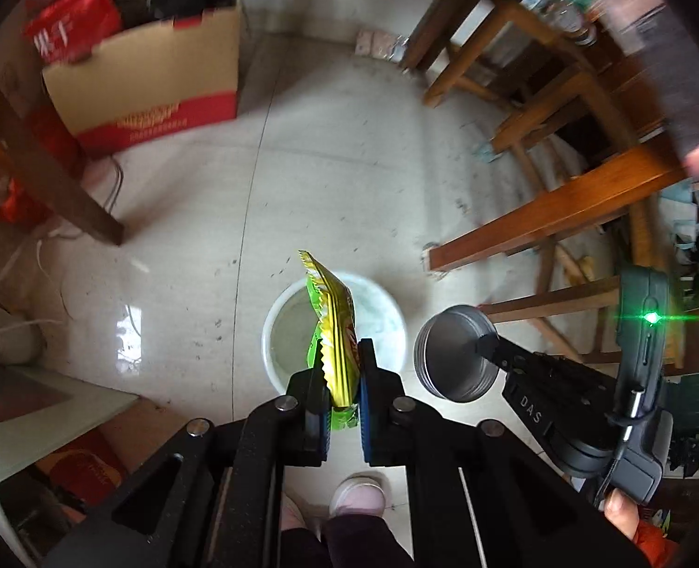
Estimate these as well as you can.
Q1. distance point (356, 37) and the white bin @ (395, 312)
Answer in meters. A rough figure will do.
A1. 0.87 m or so.

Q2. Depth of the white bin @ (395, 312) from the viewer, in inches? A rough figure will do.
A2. Depth: 14 in.

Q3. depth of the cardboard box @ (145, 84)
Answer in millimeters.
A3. Close to 303 mm.

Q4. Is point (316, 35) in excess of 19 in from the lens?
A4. Yes.

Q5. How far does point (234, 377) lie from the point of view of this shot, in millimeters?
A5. Estimated at 447 mm.

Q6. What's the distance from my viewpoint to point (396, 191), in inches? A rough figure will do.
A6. Around 24 in.

